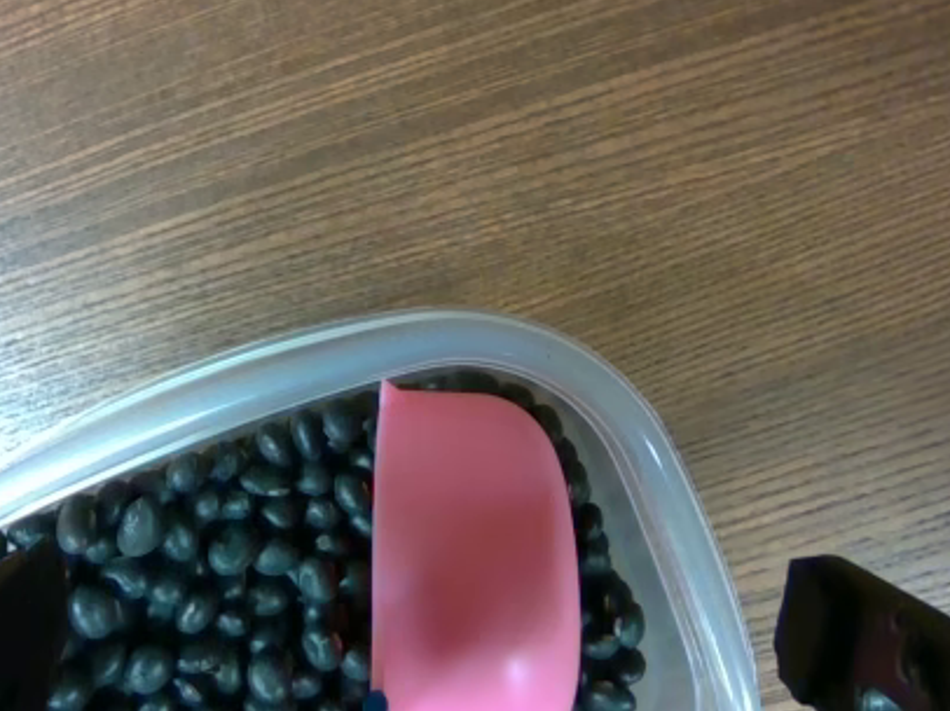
Forward gap along the tool axis between gripper tips and the pink scoop at (x=459, y=499) in cm?
=> 3 cm.
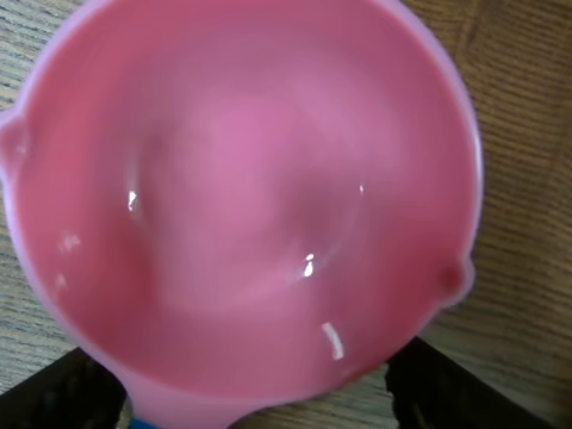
Forward gap along the tool axis between gripper tips and the pink scoop at (x=231, y=148) in cm?
=> 2 cm.
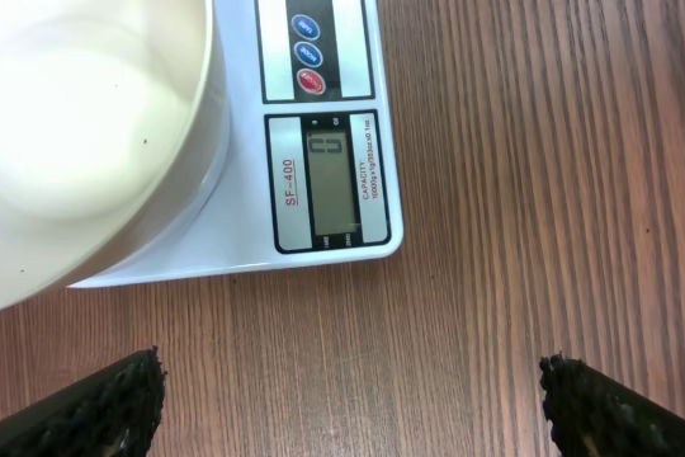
Forward gap along the tool axis between gripper tips and the scale at (x=302, y=210)?
(A) 11 cm
(B) 7 cm
=> A
